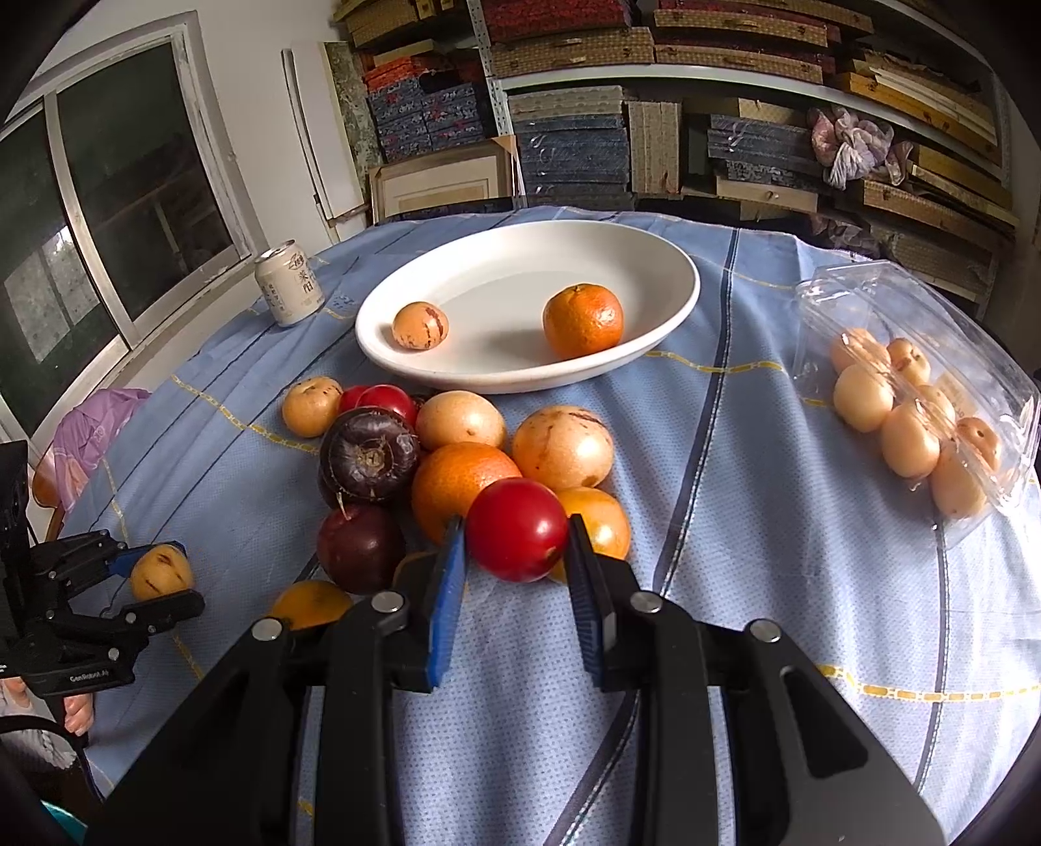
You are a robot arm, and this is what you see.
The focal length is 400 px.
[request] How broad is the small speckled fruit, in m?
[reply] 0.042 metres
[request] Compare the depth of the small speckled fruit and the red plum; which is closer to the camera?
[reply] the red plum
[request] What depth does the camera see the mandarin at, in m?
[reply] 0.214 metres
